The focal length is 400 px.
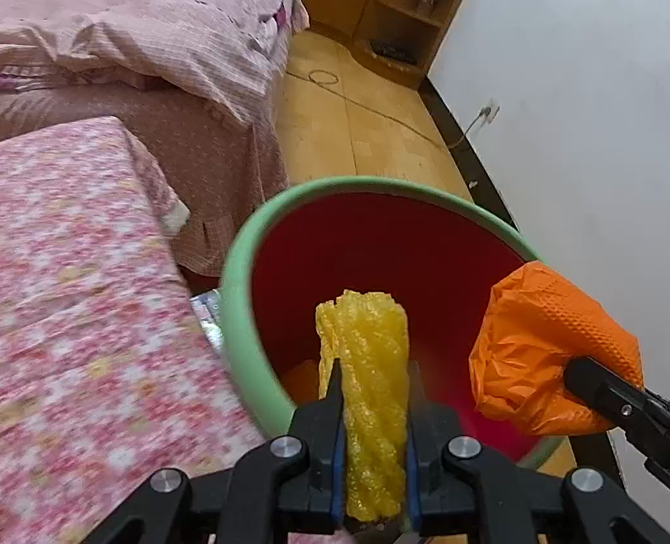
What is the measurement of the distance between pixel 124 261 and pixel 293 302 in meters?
0.157

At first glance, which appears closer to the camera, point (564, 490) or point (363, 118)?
point (564, 490)

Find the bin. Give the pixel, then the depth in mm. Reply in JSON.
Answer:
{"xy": [238, 256], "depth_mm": 213}

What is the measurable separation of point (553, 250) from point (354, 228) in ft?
3.209

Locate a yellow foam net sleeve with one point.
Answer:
(370, 411)

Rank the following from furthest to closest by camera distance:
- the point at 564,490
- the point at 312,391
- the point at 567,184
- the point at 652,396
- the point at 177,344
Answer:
the point at 567,184 > the point at 312,391 > the point at 177,344 > the point at 652,396 > the point at 564,490

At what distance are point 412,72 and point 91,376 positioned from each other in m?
2.368

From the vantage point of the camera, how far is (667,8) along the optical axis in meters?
0.591

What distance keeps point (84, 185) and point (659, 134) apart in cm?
110.4

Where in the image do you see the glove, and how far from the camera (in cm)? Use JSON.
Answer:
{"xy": [541, 346], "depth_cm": 15.7}

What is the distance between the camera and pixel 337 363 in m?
0.110

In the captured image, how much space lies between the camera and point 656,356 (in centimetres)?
67.4

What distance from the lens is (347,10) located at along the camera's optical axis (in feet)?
7.478

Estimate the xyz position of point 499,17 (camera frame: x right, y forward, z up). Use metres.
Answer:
(0.704, 1.402, 1.151)

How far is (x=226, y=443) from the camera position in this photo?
17.0 centimetres

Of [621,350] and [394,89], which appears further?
[394,89]

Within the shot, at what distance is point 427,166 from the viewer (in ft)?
5.211

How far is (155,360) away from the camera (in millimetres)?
185

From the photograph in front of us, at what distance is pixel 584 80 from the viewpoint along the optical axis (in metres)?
0.948

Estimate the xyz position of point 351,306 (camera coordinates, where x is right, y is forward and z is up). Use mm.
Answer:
(5, 122, -11)
